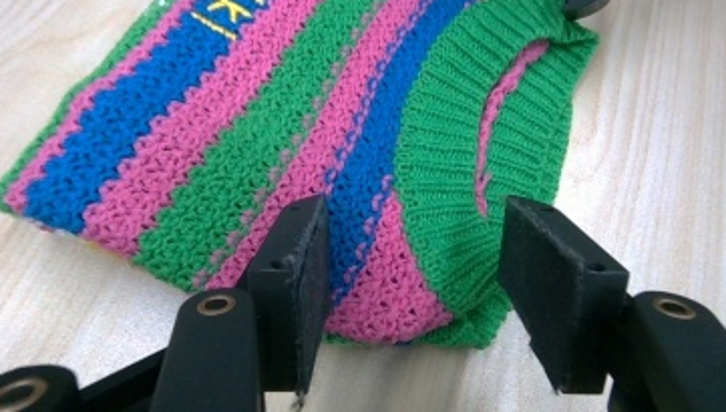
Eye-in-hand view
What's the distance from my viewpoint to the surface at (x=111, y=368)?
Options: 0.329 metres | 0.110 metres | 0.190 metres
0.110 metres
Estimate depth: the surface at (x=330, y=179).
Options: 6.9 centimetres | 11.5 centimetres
11.5 centimetres
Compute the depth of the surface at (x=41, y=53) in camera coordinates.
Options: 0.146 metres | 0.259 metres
0.146 metres
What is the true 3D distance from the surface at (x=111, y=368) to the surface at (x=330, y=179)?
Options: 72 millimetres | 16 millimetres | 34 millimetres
72 millimetres
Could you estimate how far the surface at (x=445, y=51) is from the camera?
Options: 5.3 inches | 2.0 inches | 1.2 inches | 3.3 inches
5.3 inches
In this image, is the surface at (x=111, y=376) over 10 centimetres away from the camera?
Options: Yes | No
No
